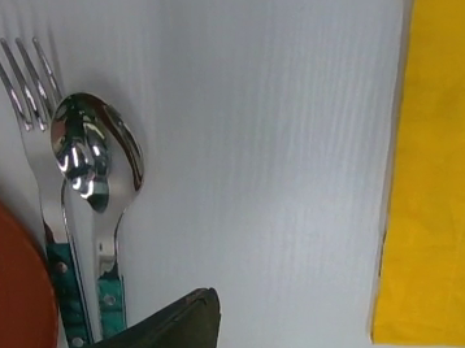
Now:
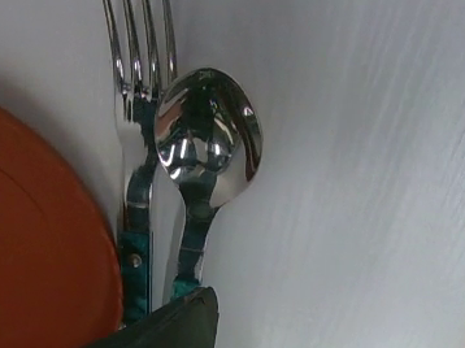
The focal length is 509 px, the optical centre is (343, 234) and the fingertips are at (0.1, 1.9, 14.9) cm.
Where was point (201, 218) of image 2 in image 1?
[109, 222]
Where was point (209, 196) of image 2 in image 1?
[109, 199]
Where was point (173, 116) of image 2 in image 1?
[60, 132]
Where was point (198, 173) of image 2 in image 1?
[92, 179]
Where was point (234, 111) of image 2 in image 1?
[109, 122]
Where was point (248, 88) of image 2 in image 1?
[124, 106]
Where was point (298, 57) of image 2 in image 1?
[156, 73]
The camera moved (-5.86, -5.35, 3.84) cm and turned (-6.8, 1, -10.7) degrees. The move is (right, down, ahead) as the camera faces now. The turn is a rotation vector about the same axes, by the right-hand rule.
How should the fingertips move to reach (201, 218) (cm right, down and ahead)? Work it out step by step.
Match in image 1: (109, 222)
Lens distortion: small
With the camera's turn undone = (109, 222) rotated by (6.8, -1, 10.7) degrees = (107, 116)
Shift in y = 116 - 218 = -102 px
Pixels from centre = 116 - 234 = -118 px
Depth = (focal length × move down - pixels from centre × move ahead) / shift = (509 × (-5.35) - (-118) × 3.84) / (-102) = (-2723.15 - (-453.12)) / (-102) = -2270.03 / (-102) = 22.3 cm
Right of the camera = (x - centre x) × depth / focal length = (201 - 343) × 22.3 / 509 = -6.2 cm
Down from the camera = (y - centre y) × depth / focal length = (218 - 234) × 22.3 / 509 = -0.7 cm
From the fingertips = (right, down, depth) - fingertips = (-6.2, -0.7, 22.3) - (0.1, 1.9, 14.9) = (-6.3, -2.6, 7.4) cm
Would the fingertips close on that exact spot? no
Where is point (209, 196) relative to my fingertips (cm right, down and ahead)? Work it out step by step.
Match in image 1: (109, 199)
Lens distortion: small
With the camera's turn undone = (109, 199) rotated by (6.8, -1, 10.7) degrees = (110, 92)
Shift in y = 92 - 196 = -104 px
Pixels from centre = 92 - 234 = -142 px
Depth = (focal length × move down - pixels from centre × move ahead) / shift = (509 × (-5.35) - (-142) × 3.84) / (-104) = (-2723.15 - (-545.28)) / (-104) = -2177.87 / (-104) = 20.9 cm
Right of the camera = (x - centre x) × depth / focal length = (209 - 343) × 20.9 / 509 = -5.5 cm
Down from the camera = (y - centre y) × depth / focal length = (196 - 234) × 20.9 / 509 = -1.6 cm
From the fingertips = (right, down, depth) - fingertips = (-5.5, -1.6, 20.9) - (0.1, 1.9, 14.9) = (-5.6, -3.5, 6.0) cm
Would the fingertips close on that exact spot? no
